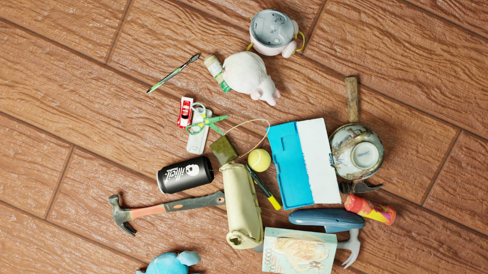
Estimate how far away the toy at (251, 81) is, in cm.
93.7
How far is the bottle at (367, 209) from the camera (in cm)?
98.5
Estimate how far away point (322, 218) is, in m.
0.951
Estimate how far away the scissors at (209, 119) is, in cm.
98.0
